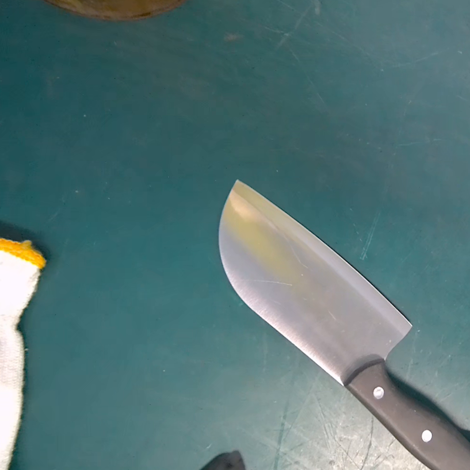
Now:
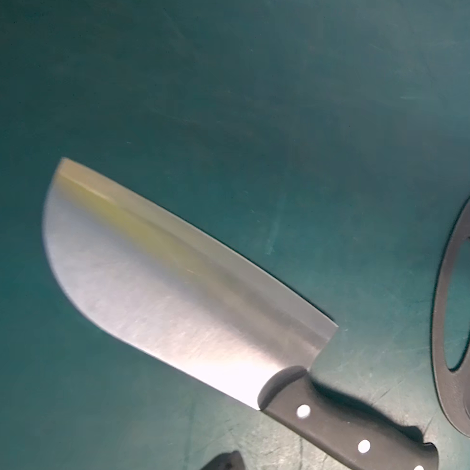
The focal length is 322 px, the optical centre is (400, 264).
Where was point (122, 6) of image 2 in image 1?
[285, 77]
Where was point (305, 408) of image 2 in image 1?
[380, 390]
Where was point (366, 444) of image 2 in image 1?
[428, 434]
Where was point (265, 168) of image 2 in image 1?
[366, 191]
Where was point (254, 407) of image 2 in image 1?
[340, 382]
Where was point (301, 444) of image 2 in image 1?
[372, 425]
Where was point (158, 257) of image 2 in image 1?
[286, 253]
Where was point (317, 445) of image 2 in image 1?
[386, 426]
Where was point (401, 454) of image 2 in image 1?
[460, 452]
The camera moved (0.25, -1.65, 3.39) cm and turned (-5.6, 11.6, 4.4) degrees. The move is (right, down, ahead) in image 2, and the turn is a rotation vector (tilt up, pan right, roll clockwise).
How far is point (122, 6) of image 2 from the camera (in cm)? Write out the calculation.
Match in image 1: (285, 77)
Lens distortion: small, but non-square pixels can throw off triangulation
Estimated depth ≈ 15.5 cm
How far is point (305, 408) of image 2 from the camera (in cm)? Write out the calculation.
Match in image 1: (380, 390)
Lens distortion: small, but non-square pixels can throw off triangulation
Estimated depth ≈ 19.3 cm
